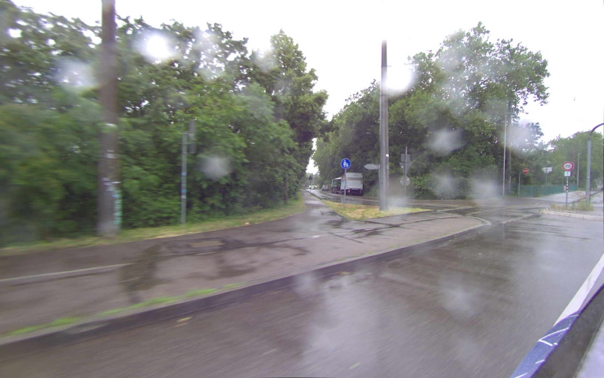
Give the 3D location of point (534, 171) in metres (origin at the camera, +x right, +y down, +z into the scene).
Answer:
(26.83, -1.53, 35.36)

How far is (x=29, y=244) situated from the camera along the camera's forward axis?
690 cm

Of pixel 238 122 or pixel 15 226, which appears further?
pixel 238 122

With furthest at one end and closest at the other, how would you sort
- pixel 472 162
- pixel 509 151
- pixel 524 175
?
pixel 524 175 > pixel 509 151 > pixel 472 162

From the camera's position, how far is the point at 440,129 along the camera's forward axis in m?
37.9

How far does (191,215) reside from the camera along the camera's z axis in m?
10.7

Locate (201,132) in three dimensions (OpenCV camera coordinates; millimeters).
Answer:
(-3221, -1691, 10444)

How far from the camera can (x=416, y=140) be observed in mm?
37935

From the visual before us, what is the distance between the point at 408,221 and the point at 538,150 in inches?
1614

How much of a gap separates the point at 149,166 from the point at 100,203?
7.85 feet

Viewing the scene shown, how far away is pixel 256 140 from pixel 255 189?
280 inches

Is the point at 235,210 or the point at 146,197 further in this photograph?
the point at 235,210

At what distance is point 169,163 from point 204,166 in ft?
4.63

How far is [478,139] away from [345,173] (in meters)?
23.3

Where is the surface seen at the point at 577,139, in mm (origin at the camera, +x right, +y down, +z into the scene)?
(71244, -11366, 79666)

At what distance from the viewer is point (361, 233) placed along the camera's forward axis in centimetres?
896

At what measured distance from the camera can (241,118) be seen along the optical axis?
12047 millimetres

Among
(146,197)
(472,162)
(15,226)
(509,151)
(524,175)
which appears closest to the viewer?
(15,226)

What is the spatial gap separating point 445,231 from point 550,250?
2512mm

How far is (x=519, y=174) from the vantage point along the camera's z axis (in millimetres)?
37793

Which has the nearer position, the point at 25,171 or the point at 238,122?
the point at 25,171

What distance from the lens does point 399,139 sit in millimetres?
39569

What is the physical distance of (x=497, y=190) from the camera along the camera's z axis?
32665 millimetres
